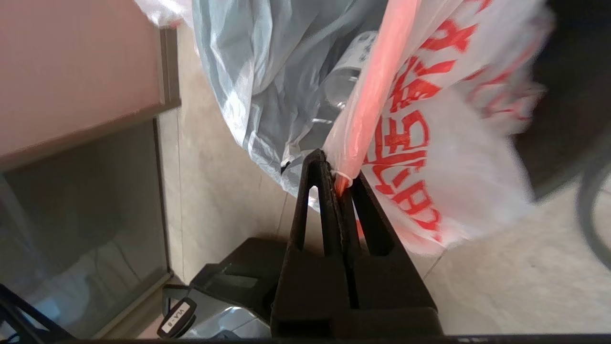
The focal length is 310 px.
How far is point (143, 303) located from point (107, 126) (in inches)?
28.49

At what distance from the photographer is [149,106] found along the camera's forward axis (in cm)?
61.2

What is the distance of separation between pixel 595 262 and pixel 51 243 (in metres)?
0.96

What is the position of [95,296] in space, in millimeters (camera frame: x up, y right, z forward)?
(-346, -584, 840)

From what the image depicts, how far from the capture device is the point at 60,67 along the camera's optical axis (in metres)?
0.45

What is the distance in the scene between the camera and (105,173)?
67.5 cm

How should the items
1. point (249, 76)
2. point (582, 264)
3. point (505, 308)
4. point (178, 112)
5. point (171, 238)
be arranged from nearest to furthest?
point (249, 76) → point (582, 264) → point (505, 308) → point (178, 112) → point (171, 238)

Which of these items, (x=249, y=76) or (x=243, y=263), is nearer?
(x=249, y=76)

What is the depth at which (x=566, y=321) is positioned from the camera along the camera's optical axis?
45.7 centimetres

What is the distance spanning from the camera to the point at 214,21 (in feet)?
0.64

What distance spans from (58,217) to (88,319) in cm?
41.8

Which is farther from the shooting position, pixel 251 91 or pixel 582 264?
pixel 582 264

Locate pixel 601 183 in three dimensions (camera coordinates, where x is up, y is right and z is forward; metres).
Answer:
(-0.014, 0.356, 0.358)

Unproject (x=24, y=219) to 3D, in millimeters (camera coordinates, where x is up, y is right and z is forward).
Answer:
(-89, -531, 571)

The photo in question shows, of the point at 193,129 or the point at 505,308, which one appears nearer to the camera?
the point at 505,308

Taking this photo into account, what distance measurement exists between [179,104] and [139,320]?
767mm

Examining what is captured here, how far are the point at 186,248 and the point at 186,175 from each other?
0.30m

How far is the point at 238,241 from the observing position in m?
0.79

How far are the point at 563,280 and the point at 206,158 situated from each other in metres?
0.69

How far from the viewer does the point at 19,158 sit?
0.46 m

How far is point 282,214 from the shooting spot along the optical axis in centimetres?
67.4

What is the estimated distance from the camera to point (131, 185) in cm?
75.8

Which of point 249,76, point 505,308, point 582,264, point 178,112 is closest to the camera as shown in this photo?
point 249,76
